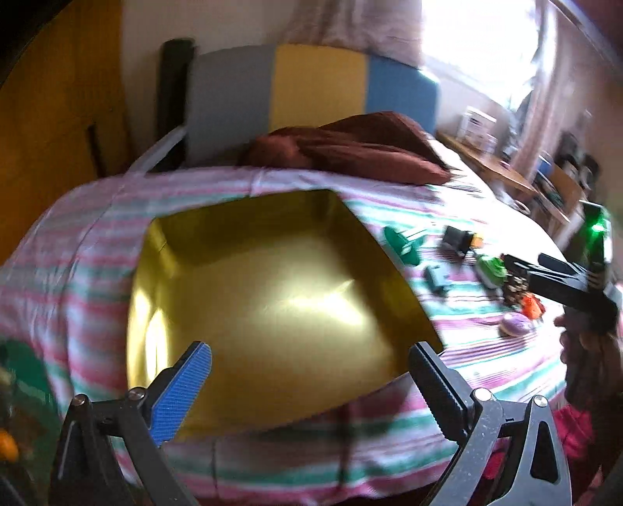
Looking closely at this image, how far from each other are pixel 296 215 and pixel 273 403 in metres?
0.260

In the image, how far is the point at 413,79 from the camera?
0.715 metres

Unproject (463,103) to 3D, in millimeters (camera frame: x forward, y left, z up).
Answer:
(962, -952, 1040)

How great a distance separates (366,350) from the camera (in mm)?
238

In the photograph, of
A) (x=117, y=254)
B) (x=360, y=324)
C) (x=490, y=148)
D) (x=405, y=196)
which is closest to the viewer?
(x=360, y=324)

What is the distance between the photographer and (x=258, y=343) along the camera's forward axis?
23.4cm

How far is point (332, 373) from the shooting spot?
0.221 m

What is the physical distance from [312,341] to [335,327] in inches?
1.20

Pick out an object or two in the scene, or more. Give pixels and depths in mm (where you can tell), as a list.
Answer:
- striped bedspread (90,249)
- gold tray (273,304): 267 mm

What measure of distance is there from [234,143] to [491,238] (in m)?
0.971

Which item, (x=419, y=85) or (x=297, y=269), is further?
(x=419, y=85)

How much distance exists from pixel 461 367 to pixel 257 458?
24.1cm

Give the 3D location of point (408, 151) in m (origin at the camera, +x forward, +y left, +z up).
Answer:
(0.536, -0.263, 0.320)

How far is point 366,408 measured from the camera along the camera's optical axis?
0.197 m

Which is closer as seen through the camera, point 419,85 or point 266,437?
point 266,437

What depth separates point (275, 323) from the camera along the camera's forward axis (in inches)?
9.90

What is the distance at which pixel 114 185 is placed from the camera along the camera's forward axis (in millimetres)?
437

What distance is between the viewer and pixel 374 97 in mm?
772
